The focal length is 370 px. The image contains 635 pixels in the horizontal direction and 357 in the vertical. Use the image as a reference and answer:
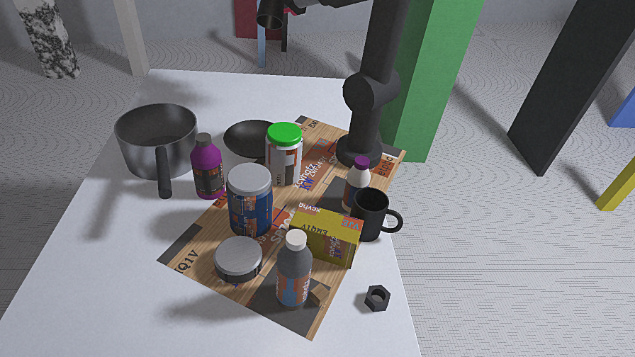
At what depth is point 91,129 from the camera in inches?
84.91

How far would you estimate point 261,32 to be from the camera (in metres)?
2.73

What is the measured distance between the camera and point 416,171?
7.001ft

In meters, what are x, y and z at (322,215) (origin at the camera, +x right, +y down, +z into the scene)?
(0.010, 0.068, 0.681)

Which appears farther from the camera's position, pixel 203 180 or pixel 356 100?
pixel 356 100

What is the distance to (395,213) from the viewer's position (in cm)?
70.0

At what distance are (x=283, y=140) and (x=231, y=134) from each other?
0.23 metres

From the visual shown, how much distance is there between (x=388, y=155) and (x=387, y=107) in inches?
53.21

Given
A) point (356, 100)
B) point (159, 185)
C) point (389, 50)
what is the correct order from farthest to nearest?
point (356, 100) → point (389, 50) → point (159, 185)

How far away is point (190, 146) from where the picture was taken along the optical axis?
2.672ft

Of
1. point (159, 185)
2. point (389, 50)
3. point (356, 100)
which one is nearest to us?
point (159, 185)

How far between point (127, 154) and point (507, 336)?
147.4 cm

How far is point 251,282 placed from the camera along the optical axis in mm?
651

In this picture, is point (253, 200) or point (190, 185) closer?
point (253, 200)

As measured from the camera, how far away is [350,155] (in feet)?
2.90

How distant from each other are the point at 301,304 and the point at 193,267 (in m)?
0.21

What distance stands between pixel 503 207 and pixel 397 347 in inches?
64.42

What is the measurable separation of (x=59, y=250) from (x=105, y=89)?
218.5 cm

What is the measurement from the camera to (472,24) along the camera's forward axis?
165.5cm

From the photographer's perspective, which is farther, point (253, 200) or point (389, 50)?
point (389, 50)

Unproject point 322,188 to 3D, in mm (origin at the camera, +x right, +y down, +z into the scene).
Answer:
(12, 23, 842)

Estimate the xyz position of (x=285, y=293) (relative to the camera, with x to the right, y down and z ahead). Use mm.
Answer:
(-51, 182, 585)

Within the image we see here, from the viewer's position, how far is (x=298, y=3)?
86.1 cm
